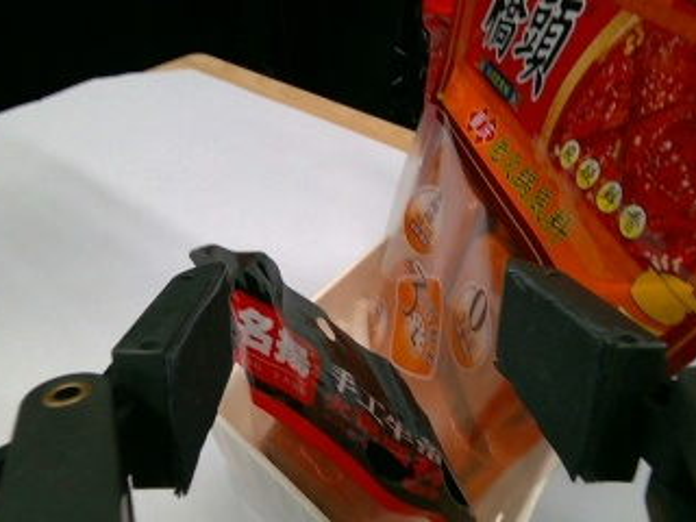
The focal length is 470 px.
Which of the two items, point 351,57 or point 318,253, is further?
point 351,57

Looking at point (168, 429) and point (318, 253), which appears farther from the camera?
point (318, 253)

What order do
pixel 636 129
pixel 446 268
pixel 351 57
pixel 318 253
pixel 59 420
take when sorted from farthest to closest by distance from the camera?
pixel 351 57 → pixel 318 253 → pixel 446 268 → pixel 636 129 → pixel 59 420

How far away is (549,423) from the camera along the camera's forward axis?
8.3 centimetres

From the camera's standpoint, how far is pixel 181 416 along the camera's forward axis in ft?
0.229

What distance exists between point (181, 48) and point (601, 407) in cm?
167.2

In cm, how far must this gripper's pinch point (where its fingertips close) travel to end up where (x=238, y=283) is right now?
6.2

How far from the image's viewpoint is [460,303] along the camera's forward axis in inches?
7.89

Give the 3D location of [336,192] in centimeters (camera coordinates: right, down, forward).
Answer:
(-1.2, -6.4, 44.6)

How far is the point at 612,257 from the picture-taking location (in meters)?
0.132

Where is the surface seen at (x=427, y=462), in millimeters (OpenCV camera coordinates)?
(23, 59, 139)

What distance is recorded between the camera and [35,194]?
0.427 metres

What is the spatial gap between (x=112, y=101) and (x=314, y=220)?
1.129ft

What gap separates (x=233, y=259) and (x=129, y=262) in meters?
0.258

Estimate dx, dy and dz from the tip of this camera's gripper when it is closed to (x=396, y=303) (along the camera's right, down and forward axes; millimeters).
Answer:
(23, 17, 147)

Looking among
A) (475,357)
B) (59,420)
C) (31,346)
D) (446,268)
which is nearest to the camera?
(59,420)

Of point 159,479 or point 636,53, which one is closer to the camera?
point 159,479

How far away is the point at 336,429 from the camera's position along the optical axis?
16.2 centimetres

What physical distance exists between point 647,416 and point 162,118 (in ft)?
1.870

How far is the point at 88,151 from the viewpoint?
0.484 metres

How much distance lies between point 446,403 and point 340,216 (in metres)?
0.244

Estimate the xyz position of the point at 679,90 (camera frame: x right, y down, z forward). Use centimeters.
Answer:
(8.0, -4.2, 11.8)

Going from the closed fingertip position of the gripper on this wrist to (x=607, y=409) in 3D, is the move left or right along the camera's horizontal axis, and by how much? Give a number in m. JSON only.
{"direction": "right", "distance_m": 0.034}

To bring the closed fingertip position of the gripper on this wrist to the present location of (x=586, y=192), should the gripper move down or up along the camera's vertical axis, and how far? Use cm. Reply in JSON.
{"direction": "up", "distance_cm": 2.7}

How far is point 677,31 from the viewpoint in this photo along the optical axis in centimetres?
12.0

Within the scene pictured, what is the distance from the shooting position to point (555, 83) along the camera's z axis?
0.163 meters

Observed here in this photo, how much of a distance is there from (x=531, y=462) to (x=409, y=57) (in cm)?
184.0
